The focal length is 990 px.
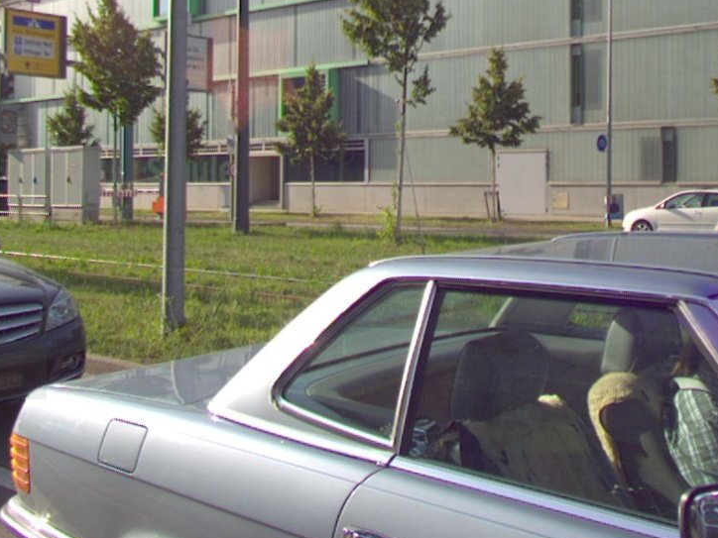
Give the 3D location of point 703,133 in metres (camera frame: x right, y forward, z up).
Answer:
(13.29, 37.77, 5.09)

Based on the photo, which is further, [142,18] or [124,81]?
[142,18]

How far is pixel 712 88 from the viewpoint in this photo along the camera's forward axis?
30.8 m

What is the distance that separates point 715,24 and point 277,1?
80.3ft

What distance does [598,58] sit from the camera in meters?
40.4

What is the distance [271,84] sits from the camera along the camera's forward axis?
53.3m

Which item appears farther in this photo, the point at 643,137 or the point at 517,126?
the point at 517,126

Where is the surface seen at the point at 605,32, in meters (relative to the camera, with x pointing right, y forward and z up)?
(10.21, 40.14, 9.50)

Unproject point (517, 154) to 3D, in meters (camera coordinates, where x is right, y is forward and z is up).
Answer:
(6.99, 43.20, 4.92)

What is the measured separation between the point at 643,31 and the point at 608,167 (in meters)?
7.68

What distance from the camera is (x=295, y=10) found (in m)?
51.6

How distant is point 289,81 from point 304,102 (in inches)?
311

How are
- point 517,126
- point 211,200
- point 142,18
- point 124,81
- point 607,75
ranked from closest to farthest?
point 124,81, point 607,75, point 517,126, point 211,200, point 142,18

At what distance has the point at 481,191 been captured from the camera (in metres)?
44.6

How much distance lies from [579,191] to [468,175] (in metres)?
5.81

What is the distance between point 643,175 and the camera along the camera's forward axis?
39.4 metres

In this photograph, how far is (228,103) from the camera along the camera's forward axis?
55.7 meters

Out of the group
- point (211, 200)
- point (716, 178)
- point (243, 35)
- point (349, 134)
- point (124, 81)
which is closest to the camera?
point (243, 35)

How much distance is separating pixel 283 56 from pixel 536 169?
1693 cm

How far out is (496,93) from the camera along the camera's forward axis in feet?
121

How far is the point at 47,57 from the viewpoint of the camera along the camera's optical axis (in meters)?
35.9

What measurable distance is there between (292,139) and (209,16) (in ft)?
55.7

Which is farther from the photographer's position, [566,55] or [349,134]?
[349,134]
